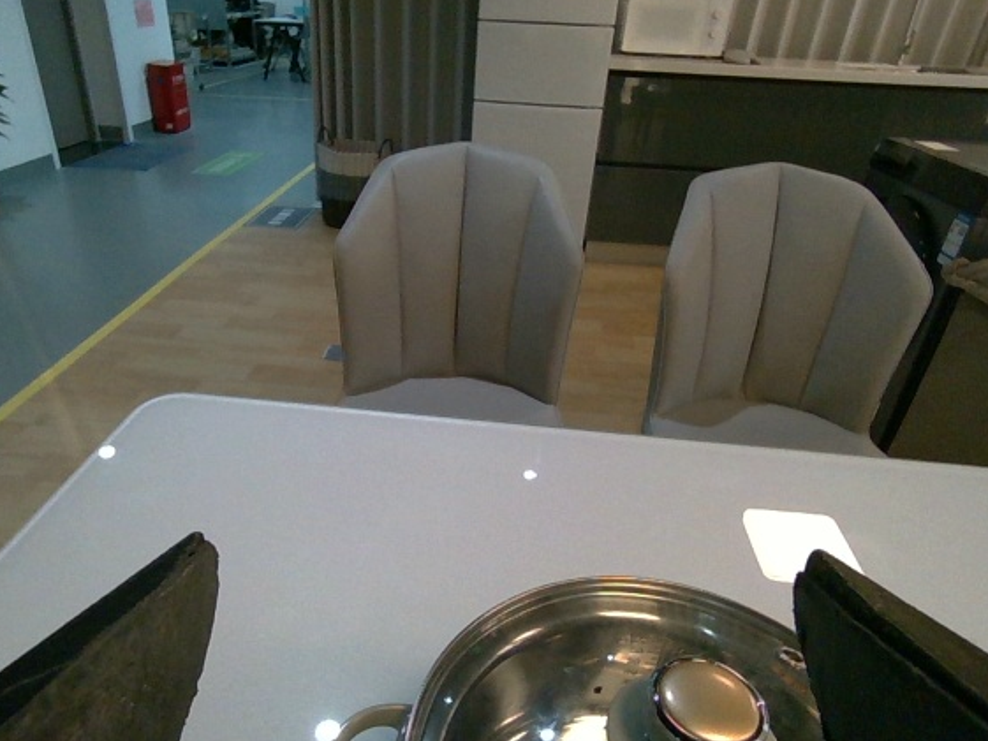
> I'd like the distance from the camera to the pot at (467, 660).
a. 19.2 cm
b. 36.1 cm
b. 36.1 cm
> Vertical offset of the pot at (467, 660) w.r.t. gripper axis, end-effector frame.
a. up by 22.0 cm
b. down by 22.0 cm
b. down by 22.0 cm
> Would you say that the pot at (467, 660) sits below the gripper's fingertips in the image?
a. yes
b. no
a. yes
